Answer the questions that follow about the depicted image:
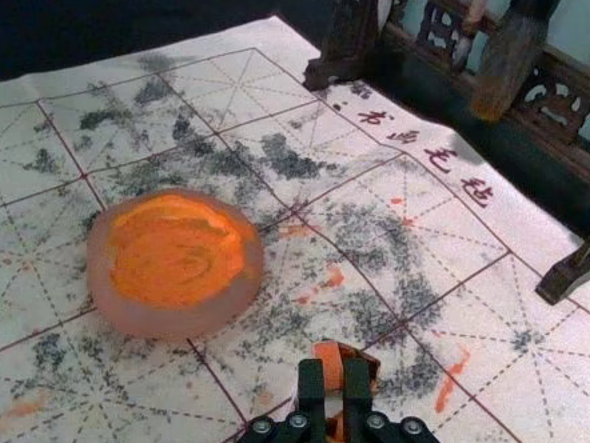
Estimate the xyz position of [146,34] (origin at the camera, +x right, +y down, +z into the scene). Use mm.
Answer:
(-139, -176, 488)

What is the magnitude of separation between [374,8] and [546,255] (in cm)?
22.2

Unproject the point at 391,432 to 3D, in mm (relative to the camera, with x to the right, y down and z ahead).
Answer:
(24, 52, 130)

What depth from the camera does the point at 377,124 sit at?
1.354ft

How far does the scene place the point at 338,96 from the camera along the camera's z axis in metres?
0.439

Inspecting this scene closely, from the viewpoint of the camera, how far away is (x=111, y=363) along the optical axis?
0.843 ft

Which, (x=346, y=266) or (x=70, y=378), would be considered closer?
(x=70, y=378)

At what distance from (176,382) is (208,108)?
22.9 cm

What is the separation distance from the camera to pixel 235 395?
24.9cm

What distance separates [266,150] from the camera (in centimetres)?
38.1

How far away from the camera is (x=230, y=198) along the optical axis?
34.2 centimetres

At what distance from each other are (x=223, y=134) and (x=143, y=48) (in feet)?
0.476

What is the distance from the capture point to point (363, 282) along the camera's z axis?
29.7 cm

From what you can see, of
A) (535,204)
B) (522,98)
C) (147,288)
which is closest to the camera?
(147,288)

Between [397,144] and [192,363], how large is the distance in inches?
8.69

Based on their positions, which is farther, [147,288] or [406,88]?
[406,88]

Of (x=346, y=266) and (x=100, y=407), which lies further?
(x=346, y=266)

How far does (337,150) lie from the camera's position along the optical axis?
38.6 cm

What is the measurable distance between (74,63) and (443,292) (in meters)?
0.352

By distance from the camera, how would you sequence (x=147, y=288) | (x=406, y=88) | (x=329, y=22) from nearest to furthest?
(x=147, y=288)
(x=406, y=88)
(x=329, y=22)

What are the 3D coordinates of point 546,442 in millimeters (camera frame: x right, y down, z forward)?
(117, 103, 243)

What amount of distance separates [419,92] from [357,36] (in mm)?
74

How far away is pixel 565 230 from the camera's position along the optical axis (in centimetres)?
34.2
